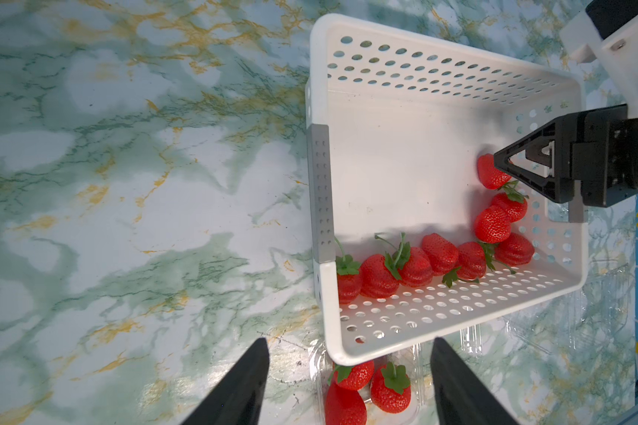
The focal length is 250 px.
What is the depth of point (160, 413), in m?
0.193
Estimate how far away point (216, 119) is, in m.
0.204
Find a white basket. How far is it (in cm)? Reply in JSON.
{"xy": [384, 131], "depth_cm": 26.5}
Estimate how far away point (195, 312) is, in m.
0.201
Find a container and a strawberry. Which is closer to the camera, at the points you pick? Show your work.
Container: at (384, 424), depth ≈ 27.3 cm
Strawberry: at (391, 380), depth ≈ 24.2 cm
Depths: 24.2 < 27.3
Closer: strawberry
